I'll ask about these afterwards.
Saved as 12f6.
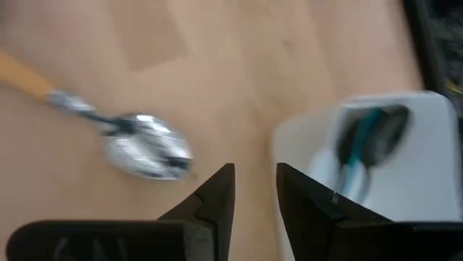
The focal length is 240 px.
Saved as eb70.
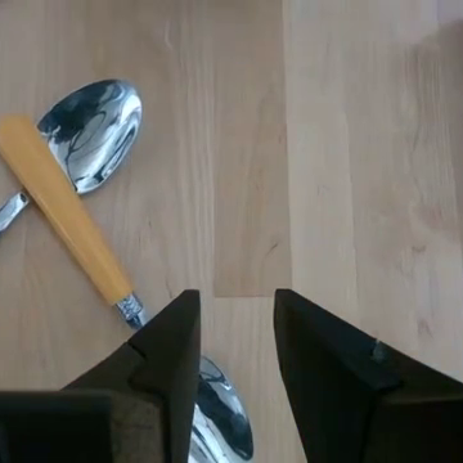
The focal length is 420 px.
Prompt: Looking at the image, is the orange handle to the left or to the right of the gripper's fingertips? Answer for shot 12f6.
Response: left

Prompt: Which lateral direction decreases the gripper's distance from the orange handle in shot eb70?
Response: left

